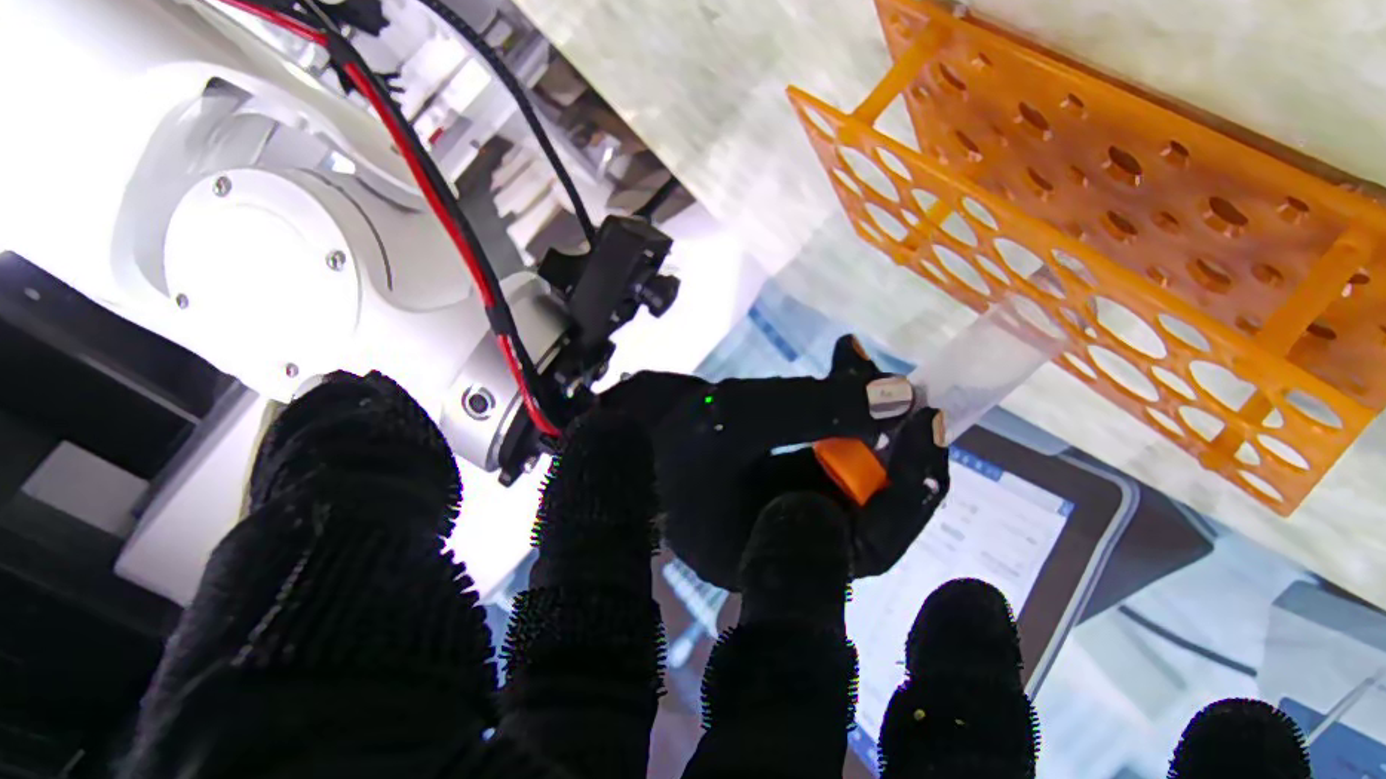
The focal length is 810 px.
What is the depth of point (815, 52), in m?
0.388
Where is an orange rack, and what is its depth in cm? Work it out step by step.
Position in the image: (1245, 297)
Endpoints: (1044, 339), (1189, 111)
Size in pixels = sqrt((1189 - 1044)^2 + (339 - 111)^2) = 270 px
Real size: about 8.3 cm
Distance = focal length * real size / size in pixels = 810 * 8.3 / 270 = 24.9 cm
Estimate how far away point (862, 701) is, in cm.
76.5
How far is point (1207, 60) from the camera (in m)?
0.211
